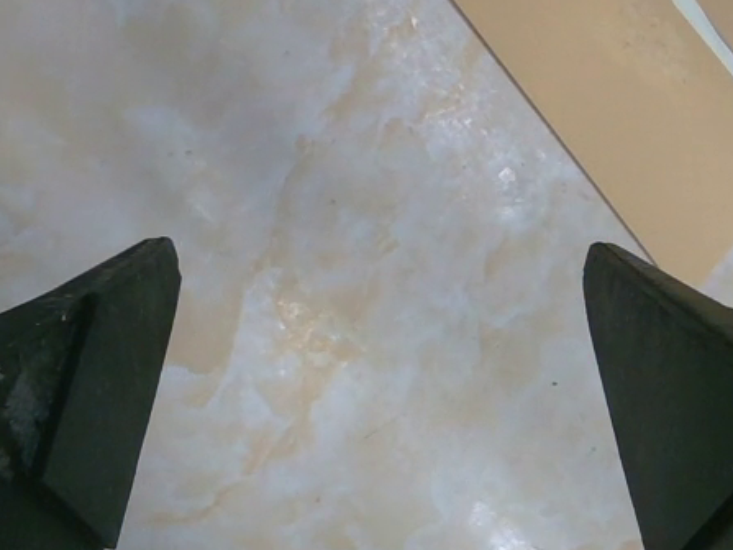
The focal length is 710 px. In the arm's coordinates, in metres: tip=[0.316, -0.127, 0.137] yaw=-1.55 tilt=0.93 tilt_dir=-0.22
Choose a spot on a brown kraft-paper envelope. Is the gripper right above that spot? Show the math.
Brown kraft-paper envelope: pixel (689, 142)
Spot straight below the gripper: (276, 228)
Offset right in the picture: about 0.193 m
Offset up in the picture: about 0.036 m
Picture right, in the arm's axes = (cos(yaw), sin(yaw)) = (cos(-1.55), sin(-1.55)) = (0.021, -1.000)
Picture up, in the arm's axes = (-sin(yaw), cos(yaw)) = (1.000, 0.021)
Move = offset right * picture right + offset up * picture up = 0.193 * (0.021, -1.000) + 0.036 * (1.000, 0.021) = (0.040, -0.192) m
New position = tip + move = (0.316, -0.127) + (0.040, -0.192) = (0.356, -0.319) m
Distance to move = sqrt(0.040^2 + (-0.192)^2) = 0.196 m
Lined up (within 0.02 m)? 0.196 >= 0.02, so no
